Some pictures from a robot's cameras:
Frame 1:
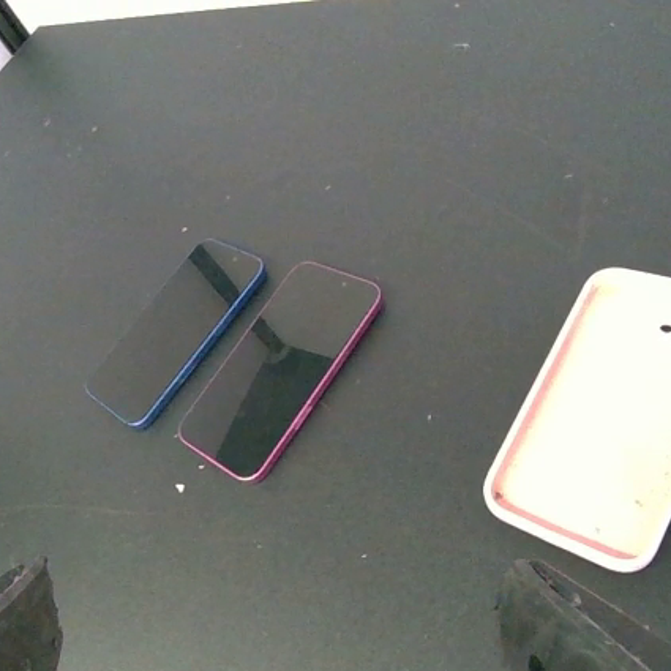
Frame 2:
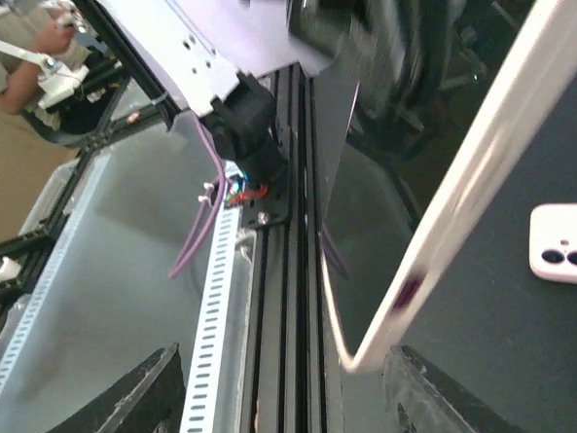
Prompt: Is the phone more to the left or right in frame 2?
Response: Right.

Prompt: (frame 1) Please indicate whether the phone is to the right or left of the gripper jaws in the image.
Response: Left.

